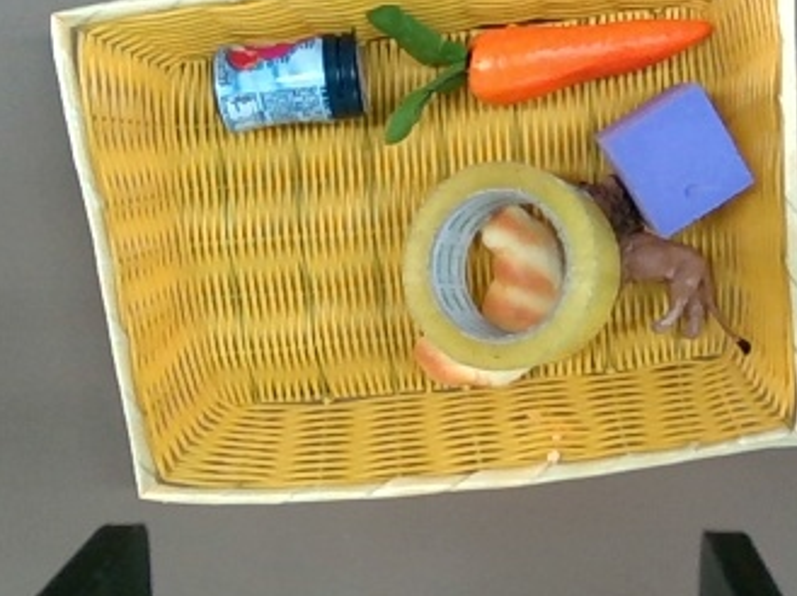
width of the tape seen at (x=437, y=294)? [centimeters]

11.5cm

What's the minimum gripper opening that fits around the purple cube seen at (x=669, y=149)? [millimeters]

60mm

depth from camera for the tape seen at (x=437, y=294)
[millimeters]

511mm

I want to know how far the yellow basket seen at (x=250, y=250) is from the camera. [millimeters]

569mm

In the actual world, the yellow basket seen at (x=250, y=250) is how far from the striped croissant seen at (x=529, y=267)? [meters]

0.171m

